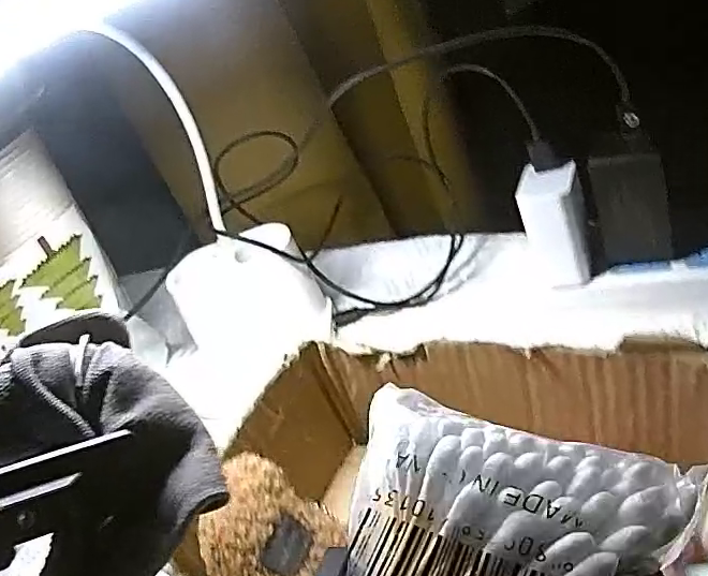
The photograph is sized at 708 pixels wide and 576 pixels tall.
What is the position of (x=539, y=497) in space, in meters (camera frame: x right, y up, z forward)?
(0.028, -0.032, 0.096)

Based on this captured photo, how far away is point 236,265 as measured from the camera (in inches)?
16.64

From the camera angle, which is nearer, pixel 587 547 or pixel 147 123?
pixel 587 547

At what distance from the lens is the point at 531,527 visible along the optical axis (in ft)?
0.30

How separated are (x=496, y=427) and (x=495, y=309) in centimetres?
29.3

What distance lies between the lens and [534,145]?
0.34 meters

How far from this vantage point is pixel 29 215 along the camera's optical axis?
392mm

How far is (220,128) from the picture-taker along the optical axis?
552 millimetres

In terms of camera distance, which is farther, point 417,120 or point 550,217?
point 417,120

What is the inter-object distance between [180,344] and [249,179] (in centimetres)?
15.8

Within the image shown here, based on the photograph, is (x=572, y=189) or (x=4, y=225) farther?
(x=4, y=225)

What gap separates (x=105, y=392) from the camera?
173mm

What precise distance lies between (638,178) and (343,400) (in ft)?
0.61

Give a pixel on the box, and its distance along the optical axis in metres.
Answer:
(603, 385), 0.238 metres

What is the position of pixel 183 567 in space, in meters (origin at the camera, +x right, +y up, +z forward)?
(-0.070, -0.105, 0.235)

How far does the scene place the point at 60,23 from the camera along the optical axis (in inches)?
9.69

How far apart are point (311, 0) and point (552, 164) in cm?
28.9

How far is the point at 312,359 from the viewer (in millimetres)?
312
